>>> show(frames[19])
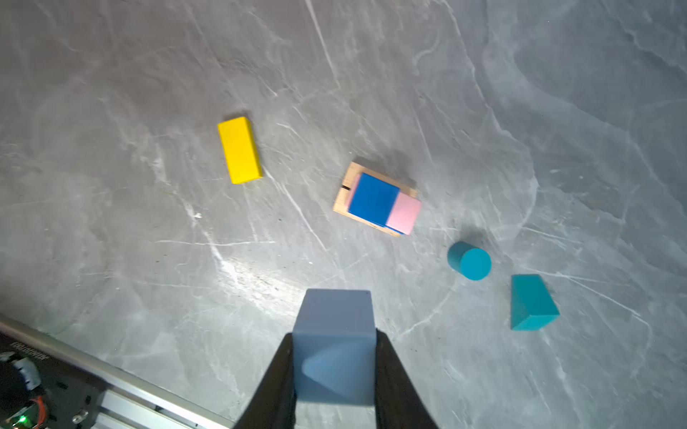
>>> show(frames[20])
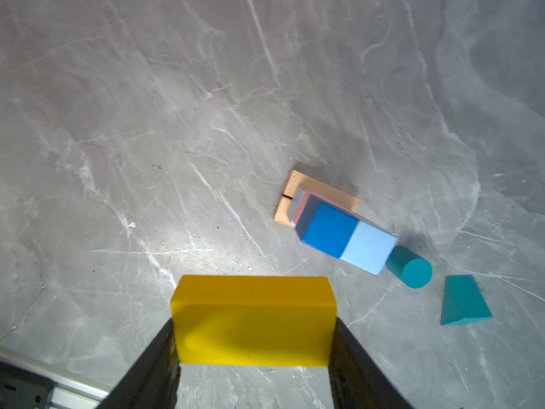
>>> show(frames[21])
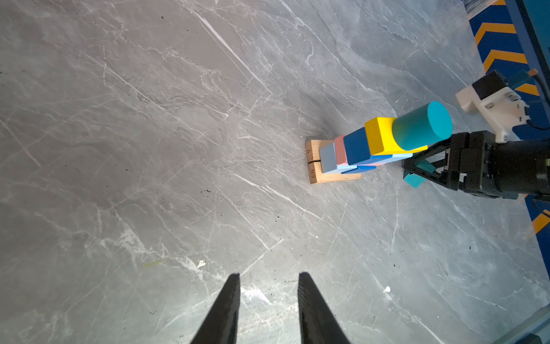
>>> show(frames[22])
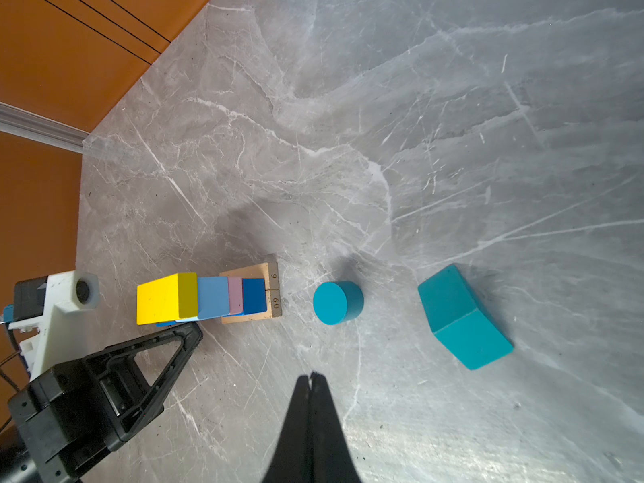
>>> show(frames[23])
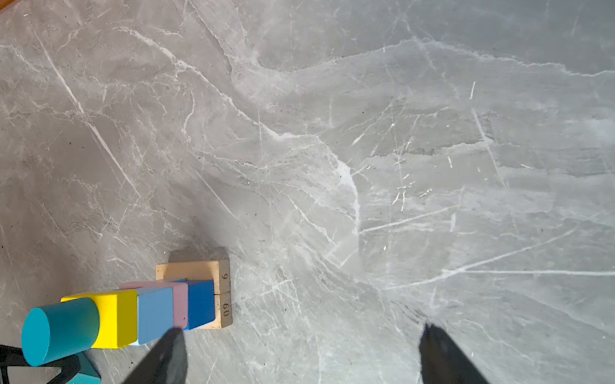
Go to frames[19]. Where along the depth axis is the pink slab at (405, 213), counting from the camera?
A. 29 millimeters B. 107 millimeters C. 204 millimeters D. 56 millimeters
C

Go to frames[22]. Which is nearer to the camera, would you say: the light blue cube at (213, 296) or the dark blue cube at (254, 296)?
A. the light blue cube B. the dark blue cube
A

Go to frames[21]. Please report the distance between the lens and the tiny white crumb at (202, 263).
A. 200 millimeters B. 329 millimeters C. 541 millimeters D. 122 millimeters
A

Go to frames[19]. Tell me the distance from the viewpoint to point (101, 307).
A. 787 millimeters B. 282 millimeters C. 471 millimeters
B

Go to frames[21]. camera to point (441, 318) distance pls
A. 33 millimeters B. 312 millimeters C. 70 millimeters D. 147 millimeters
B

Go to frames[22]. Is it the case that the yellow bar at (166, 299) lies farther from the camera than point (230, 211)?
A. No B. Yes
A

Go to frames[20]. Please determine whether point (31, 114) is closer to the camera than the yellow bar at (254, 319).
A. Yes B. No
B

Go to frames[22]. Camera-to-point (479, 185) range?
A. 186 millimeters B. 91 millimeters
A

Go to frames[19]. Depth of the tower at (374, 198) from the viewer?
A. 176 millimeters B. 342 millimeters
A

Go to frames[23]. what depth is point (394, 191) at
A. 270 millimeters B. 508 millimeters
A

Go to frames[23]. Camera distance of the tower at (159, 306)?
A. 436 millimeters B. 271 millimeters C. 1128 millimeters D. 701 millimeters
B

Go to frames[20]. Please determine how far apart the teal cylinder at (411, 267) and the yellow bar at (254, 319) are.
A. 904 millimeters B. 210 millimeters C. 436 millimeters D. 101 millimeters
B

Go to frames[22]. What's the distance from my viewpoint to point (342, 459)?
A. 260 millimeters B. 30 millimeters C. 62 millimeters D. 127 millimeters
C

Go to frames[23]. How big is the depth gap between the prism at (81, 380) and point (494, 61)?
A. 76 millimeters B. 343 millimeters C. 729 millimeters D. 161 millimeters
D

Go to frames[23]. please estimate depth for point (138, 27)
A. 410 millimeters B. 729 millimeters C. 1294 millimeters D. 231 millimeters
A

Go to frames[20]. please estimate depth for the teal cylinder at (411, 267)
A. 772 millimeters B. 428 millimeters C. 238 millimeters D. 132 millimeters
C

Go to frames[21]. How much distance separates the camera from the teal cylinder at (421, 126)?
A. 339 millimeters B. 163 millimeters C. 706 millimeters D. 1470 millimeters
B

